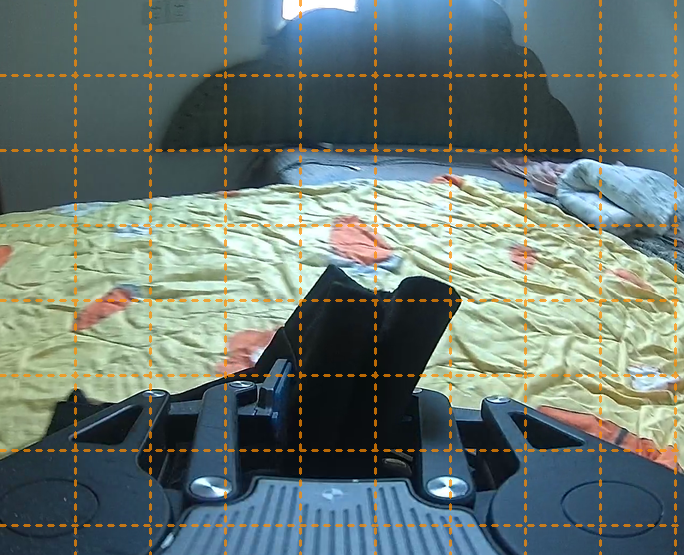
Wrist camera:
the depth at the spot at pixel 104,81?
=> 45.0 inches.
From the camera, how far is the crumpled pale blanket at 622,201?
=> 33.3 inches.
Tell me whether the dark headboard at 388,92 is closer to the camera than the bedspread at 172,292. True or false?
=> False.
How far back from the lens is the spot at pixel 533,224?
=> 27.0 inches.
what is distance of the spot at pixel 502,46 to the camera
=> 59.9 inches.
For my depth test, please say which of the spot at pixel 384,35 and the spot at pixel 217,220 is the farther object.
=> The spot at pixel 384,35.
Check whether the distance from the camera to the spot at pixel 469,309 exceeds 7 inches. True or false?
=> True.
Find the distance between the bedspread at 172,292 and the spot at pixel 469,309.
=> 13.3 inches.
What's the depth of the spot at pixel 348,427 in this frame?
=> 3.6 inches.
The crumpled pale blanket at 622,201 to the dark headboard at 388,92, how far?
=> 38.7 inches.
